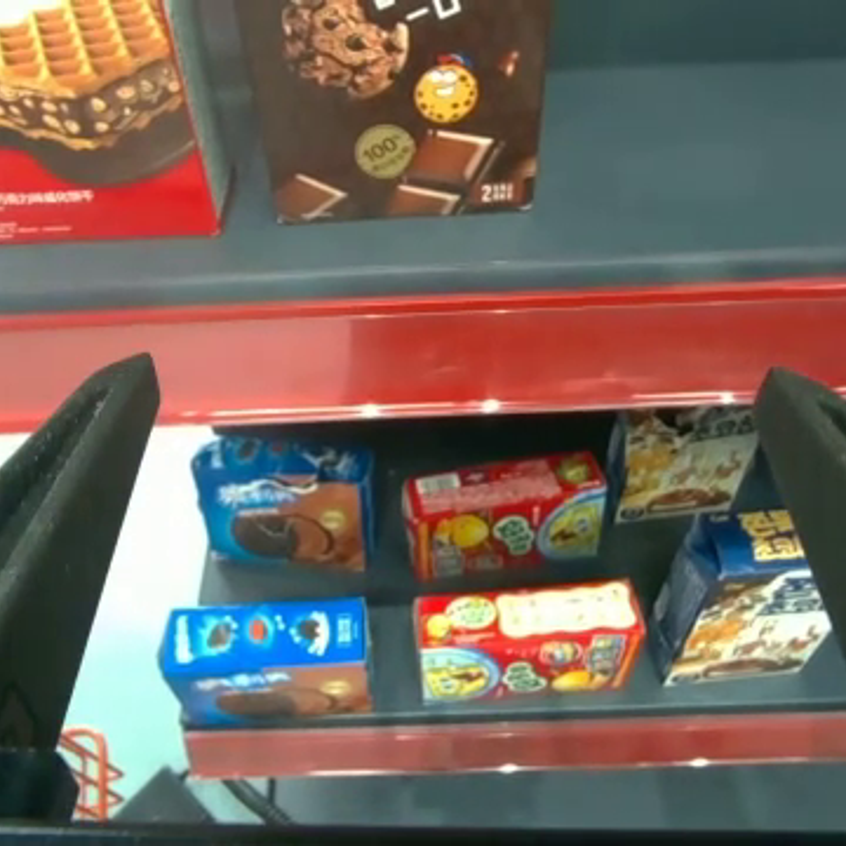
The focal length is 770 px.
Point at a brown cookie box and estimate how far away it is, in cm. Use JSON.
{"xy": [395, 95], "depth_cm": 22.5}
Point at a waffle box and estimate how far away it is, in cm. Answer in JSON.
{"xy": [57, 106], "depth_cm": 22.4}
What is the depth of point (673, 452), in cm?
56.7
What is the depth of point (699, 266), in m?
0.24
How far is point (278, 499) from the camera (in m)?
0.57
